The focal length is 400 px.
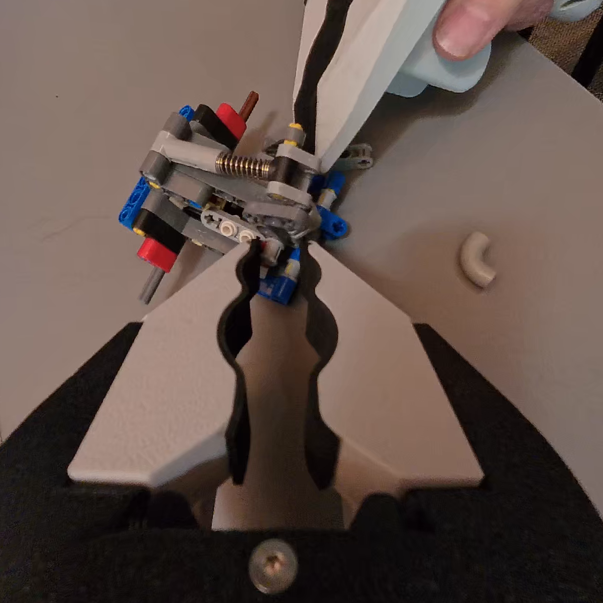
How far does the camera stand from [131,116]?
0.21 meters

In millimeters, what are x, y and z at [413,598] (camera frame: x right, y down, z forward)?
(13, 35, 49)

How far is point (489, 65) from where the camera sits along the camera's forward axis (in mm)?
184

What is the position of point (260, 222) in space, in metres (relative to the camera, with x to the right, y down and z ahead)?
(-0.015, -0.028, 0.137)

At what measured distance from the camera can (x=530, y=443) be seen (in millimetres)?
73

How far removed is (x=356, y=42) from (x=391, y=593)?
0.446 feet

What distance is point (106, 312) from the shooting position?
17.6cm

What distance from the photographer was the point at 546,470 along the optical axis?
0.226 ft

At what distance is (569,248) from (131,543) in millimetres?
164

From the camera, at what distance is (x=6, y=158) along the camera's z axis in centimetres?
21.8

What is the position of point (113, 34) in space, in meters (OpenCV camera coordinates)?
(-0.118, -0.166, 0.237)

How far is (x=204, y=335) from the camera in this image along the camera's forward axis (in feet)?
0.30

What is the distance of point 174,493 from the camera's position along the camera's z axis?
0.06 m

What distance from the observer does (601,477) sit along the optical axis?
0.13 meters
